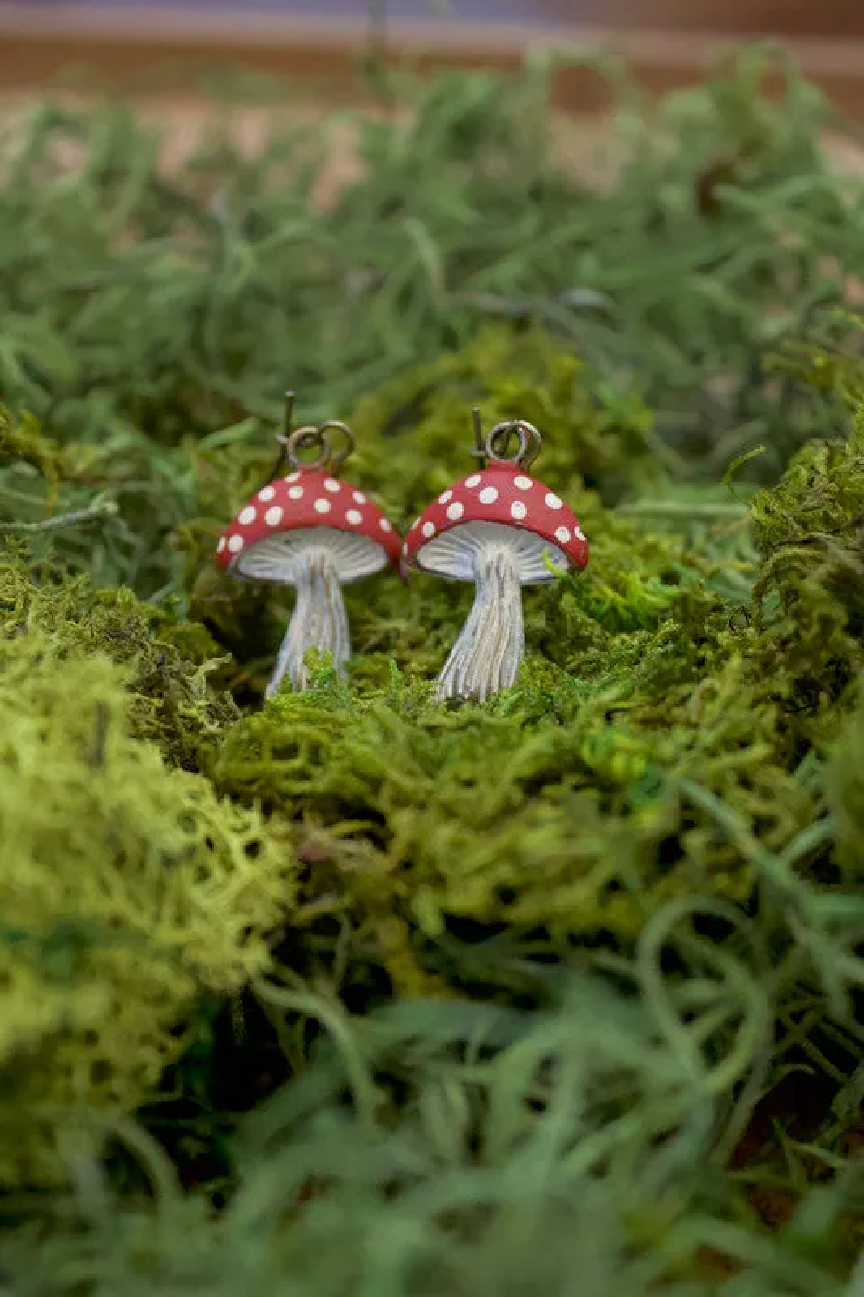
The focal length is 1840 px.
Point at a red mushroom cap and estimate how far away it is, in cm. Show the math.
Pixel: (501, 509)
Edges: (425, 511), (574, 514)
Span in pixels = sqrt((574 - 425)^2 + (514 - 511)^2) = 149 px
Physical span ≈ 1.6 cm
Depth = focal length * physical span / span in pixels = 1840 * 1.6 / 149 = 19.8 cm
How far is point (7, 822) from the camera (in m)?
0.160
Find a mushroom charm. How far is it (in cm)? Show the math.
Pixel: (310, 547)
Edges: (303, 686), (313, 427)
Span in pixels = sqrt((313 - 303)^2 + (686 - 427)^2) = 259 px
Physical span ≈ 3.0 cm
Depth = focal length * physical span / span in pixels = 1840 * 3.0 / 259 = 21.3 cm
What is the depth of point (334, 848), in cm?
17.7
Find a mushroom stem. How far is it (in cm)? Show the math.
Pixel: (488, 631)
Edges: (472, 697), (508, 547)
Span in pixels = sqrt((508 - 472)^2 + (697 - 547)^2) = 154 px
Physical span ≈ 1.7 cm
Depth = focal length * physical span / span in pixels = 1840 * 1.7 / 154 = 20.3 cm
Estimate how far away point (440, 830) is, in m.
0.171
